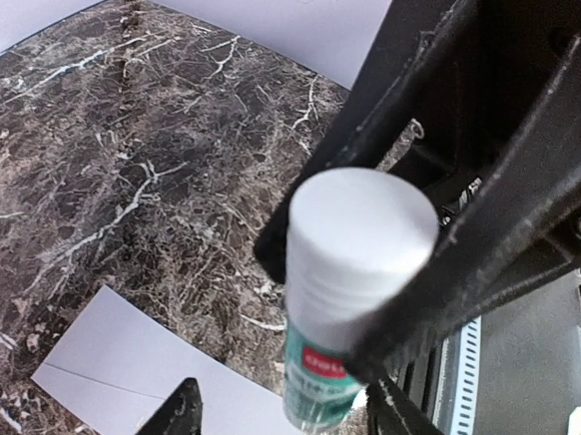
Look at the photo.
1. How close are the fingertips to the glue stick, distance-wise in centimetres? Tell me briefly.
The gap is 6.9 cm.
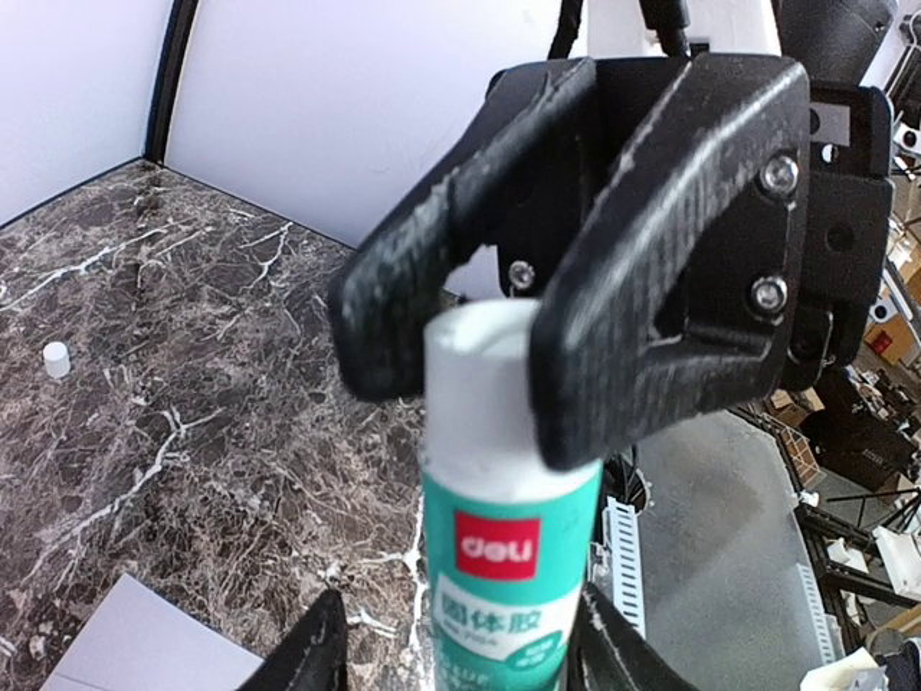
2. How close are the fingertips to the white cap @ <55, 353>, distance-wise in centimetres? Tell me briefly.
The gap is 42.0 cm.
